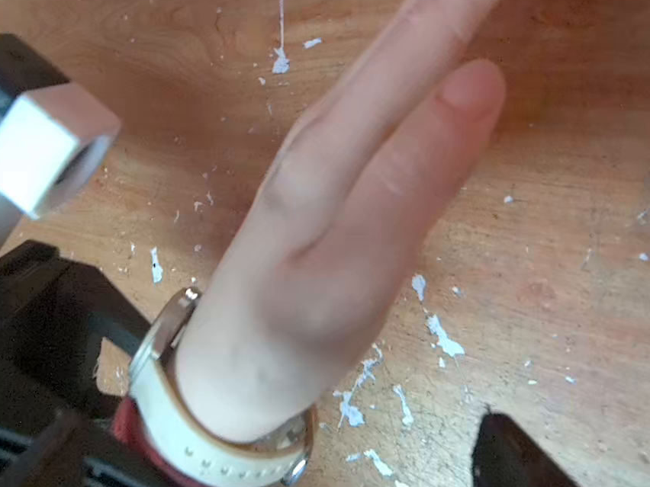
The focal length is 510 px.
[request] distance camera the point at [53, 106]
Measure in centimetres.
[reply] Around 12.8 centimetres.
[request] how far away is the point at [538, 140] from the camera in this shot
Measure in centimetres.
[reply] Around 19.8 centimetres.
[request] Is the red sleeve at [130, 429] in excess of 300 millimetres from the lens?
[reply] Nope.
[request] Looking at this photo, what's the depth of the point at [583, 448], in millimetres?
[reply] Around 199 millimetres.
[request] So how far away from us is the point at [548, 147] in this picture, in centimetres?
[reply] Around 19.6 centimetres.
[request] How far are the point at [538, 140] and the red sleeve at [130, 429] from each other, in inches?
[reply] Around 6.6 inches.
